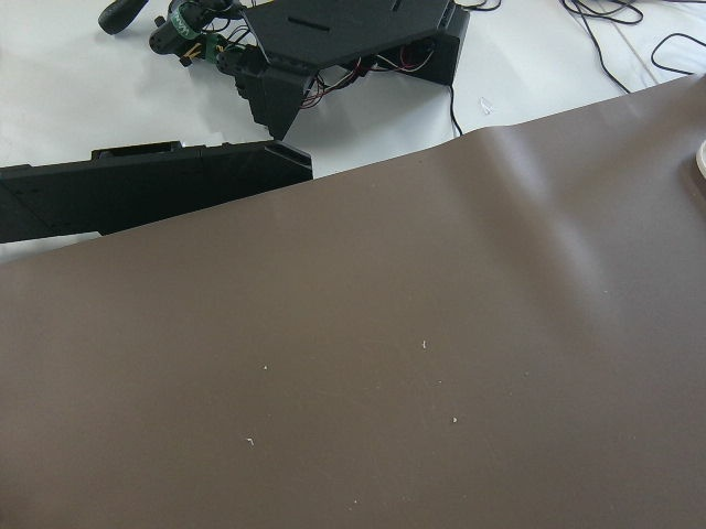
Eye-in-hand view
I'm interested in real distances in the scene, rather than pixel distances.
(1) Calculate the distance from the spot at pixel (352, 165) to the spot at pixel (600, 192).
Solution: approx. 30.2 centimeters
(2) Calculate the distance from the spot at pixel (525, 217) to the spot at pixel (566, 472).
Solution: approx. 24.9 centimeters
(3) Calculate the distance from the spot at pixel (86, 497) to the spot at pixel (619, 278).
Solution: approx. 52.6 centimeters
